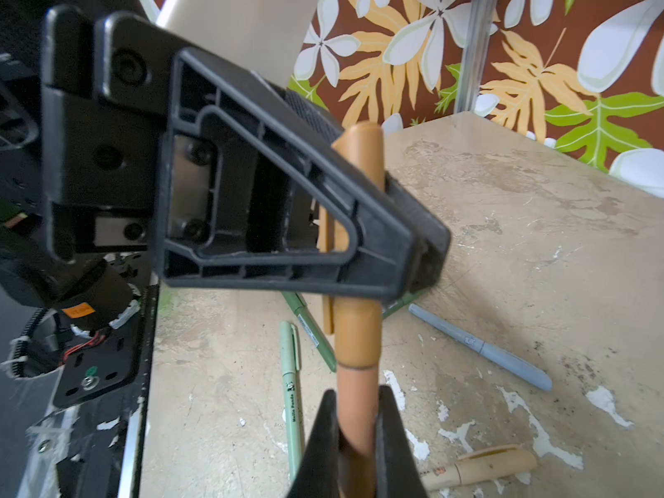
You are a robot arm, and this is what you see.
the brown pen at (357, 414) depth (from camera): 80 millimeters
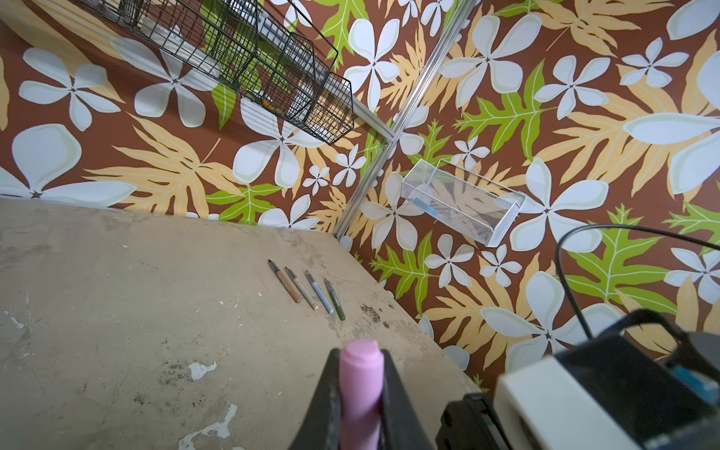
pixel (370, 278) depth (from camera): 780 millimeters
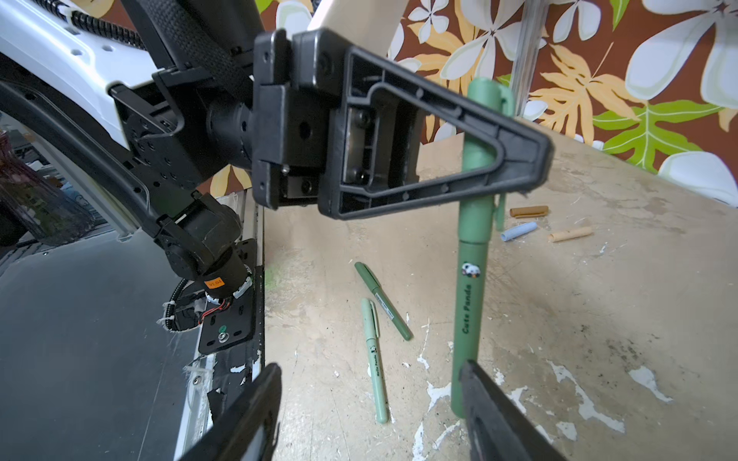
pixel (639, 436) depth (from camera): 227 millimeters
